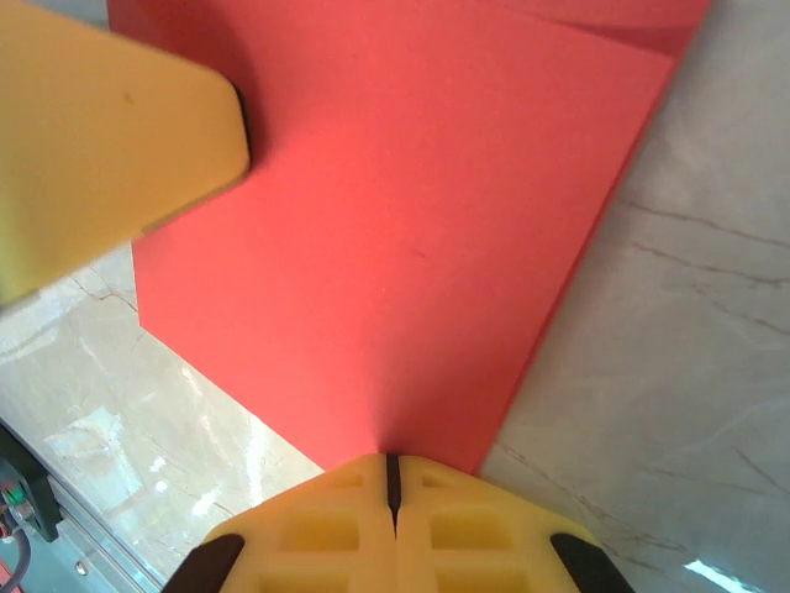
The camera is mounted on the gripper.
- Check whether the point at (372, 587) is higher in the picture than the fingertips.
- No
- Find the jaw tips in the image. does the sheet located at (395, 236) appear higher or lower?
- Higher
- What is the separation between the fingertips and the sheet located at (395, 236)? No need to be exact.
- About 5 cm
